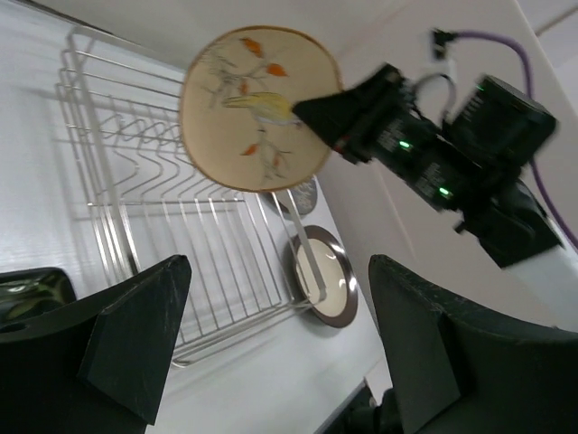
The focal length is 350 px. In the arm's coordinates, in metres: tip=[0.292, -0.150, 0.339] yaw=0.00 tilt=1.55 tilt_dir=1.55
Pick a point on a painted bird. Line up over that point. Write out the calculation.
Painted bird: at (269, 108)
Spot straight below the gripper: (27, 387)
Gap right in the picture ≈ 0.073 m
Gap up in the picture ≈ 0.279 m
Picture right, in the arm's axes = (cos(yaw), sin(yaw)) = (cos(0.00), sin(0.00)) = (1.000, 0.000)
Picture up, in the arm's axes = (-sin(yaw), cos(yaw)) = (0.000, 1.000)
Move = gap right × picture right + gap up × picture up = 0.073 × (1.000, 0.000) + 0.279 × (0.000, 1.000) = (0.073, 0.279) m
New position = tip + move = (0.292, -0.150) + (0.073, 0.279) = (0.365, 0.129) m
Distance to move = √(0.073² + 0.279²) = 0.288 m
Lined up already (within 0.02 m)? 0.288 ≥ 0.02, so no
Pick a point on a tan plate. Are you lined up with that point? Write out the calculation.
Tan plate: at (246, 139)
Spot straight below the gripper: (27, 387)
Gap right in the picture ≈ 0.072 m
Gap up in the picture ≈ 0.252 m
Picture right, in the arm's axes = (cos(yaw), sin(yaw)) = (cos(0.00), sin(0.00)) = (1.000, 0.000)
Picture up, in the arm's axes = (-sin(yaw), cos(yaw)) = (0.000, 1.000)
Move = gap right × picture right + gap up × picture up = 0.072 × (1.000, 0.000) + 0.252 × (0.000, 1.000) = (0.072, 0.252) m
New position = tip + move = (0.292, -0.150) + (0.072, 0.252) = (0.364, 0.102) m
Distance to move = √(0.072² + 0.252²) = 0.262 m
Lined up (within 0.02 m)? 0.262 ≥ 0.02, so no
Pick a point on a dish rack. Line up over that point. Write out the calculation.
Dish rack: at (153, 208)
Spot straight below the gripper: (27, 387)
Gap right in the picture ≈ 0.062 m
Gap up in the picture ≈ 0.251 m
Picture right, in the arm's axes = (cos(yaw), sin(yaw)) = (cos(0.00), sin(0.00)) = (1.000, 0.000)
Picture up, in the arm's axes = (-sin(yaw), cos(yaw)) = (0.000, 1.000)
Move = gap right × picture right + gap up × picture up = 0.062 × (1.000, 0.000) + 0.251 × (0.000, 1.000) = (0.062, 0.251) m
New position = tip + move = (0.292, -0.150) + (0.062, 0.251) = (0.354, 0.101) m
Distance to move = √(0.062² + 0.251²) = 0.259 m
Lined up already (within 0.02 m)? 0.259 ≥ 0.02, so no
